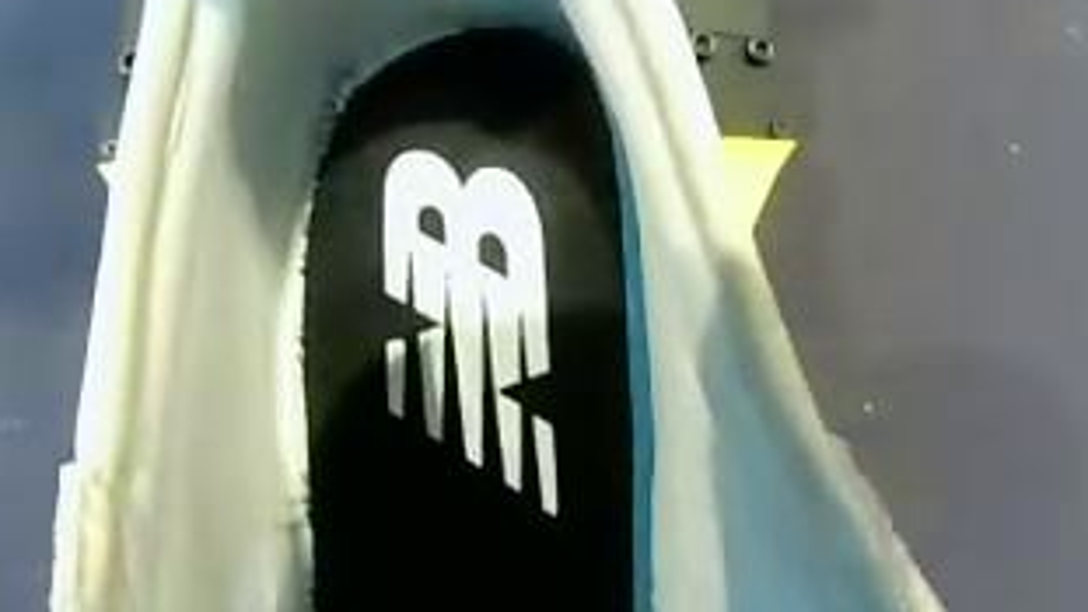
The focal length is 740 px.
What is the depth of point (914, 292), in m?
0.167
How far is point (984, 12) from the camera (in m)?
0.175
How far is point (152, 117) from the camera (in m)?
0.065
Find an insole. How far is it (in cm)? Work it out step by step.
Location: (467, 243)
Opposite edges: (309, 406), (628, 403)
Apparent size = √((628 - 309)² + (406 - 403)²) = 319 px
Actual size ≈ 4.9 cm
Depth = focal length × actual size / apparent size = 740 × 4.9 / 319 = 11.4 cm
